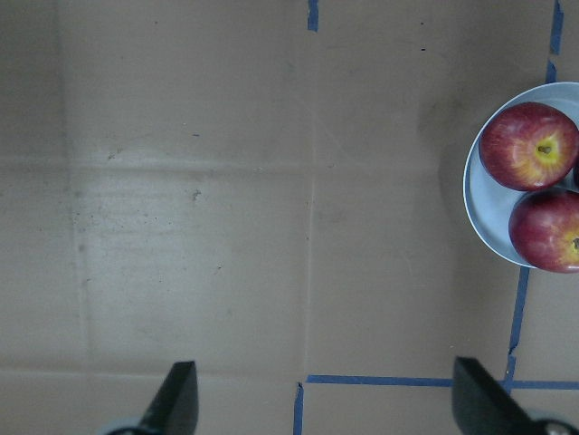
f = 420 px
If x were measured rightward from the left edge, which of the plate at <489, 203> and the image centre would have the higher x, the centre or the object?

the object

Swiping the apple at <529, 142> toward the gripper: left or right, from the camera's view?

left

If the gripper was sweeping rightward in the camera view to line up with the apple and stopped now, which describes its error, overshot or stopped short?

stopped short

